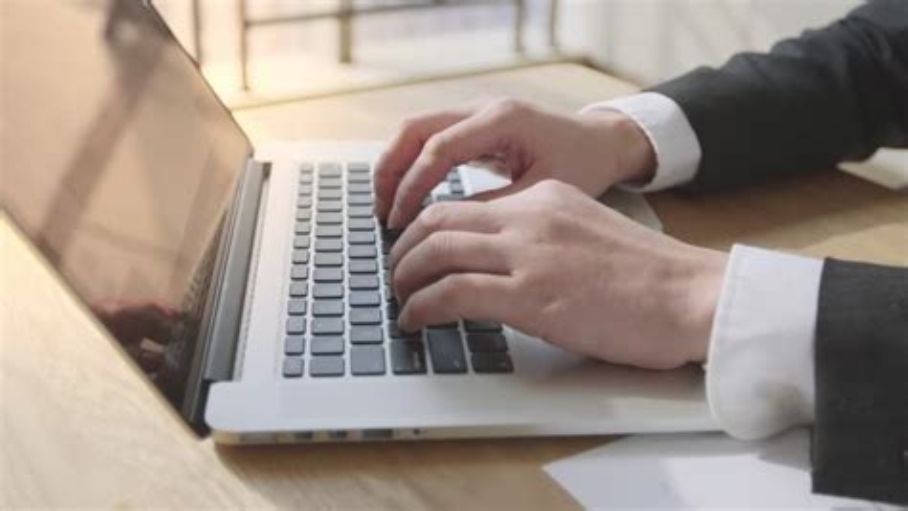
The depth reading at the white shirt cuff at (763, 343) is 85.9 centimeters.
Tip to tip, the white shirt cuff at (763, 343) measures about 9.0 centimeters.
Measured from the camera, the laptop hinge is 95.4 centimeters away.
